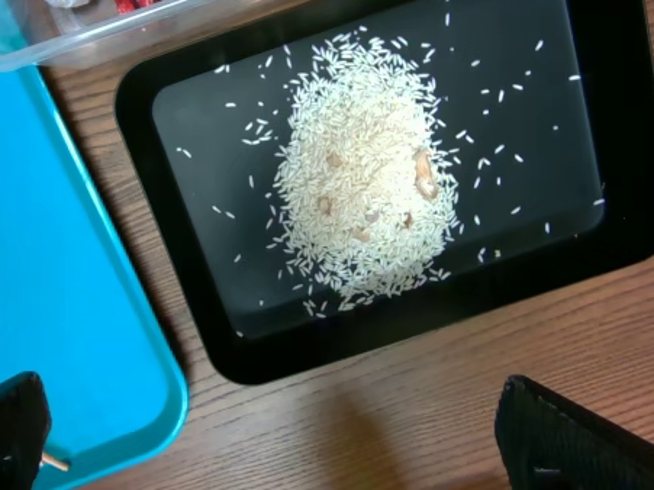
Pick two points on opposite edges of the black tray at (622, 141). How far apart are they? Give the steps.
Actual span ≈ 28.3 cm
Opposite edges: (162, 235), (653, 72)
Span in pixels = √((653 − 162)² + (235 − 72)²) = 517 px
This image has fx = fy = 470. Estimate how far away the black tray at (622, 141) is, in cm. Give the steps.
Depth = focal length × actual span ÷ span in pixels = 470 × 28.3 ÷ 517 = 25.7 cm
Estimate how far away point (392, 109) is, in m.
0.274
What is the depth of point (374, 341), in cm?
27.9
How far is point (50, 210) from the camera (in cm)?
28.4
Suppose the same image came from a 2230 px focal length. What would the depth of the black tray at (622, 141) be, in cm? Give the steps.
Depth = focal length × actual span ÷ span in pixels = 2230 × 28.3 ÷ 517 = 122.1 cm
